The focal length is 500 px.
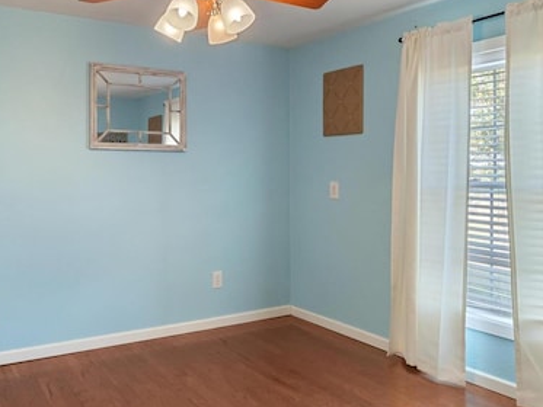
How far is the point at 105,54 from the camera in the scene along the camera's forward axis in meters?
3.31

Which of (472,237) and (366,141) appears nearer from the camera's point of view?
(472,237)

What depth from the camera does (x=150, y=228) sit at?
11.8 ft

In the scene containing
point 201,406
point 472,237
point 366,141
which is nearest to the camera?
point 201,406

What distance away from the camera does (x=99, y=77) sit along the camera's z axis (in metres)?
3.26

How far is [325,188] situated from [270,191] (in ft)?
1.57

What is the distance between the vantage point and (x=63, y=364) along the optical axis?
10.1ft

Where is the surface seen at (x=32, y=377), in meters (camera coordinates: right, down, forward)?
(-1.42, 1.04, 2.88)

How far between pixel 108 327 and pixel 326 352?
4.94 feet

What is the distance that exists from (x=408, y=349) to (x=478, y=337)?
407 mm

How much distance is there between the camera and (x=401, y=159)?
3.34 meters

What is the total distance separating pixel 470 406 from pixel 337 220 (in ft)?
5.02

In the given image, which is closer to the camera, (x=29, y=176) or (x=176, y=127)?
(x=29, y=176)

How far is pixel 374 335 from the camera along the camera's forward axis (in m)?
3.72

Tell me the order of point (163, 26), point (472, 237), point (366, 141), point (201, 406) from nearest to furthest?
point (163, 26) → point (201, 406) → point (472, 237) → point (366, 141)

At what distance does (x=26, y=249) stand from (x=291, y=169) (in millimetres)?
2229

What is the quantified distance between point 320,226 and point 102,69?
2054 millimetres

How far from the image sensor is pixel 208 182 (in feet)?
12.8

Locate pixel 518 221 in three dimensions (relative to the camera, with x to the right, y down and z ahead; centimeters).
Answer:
(124, 8, 279)

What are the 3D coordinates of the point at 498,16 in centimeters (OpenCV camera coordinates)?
(122, -103, 290)

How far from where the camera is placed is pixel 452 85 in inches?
120

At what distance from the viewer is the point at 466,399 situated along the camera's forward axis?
9.68 feet

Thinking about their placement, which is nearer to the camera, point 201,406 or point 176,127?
point 201,406
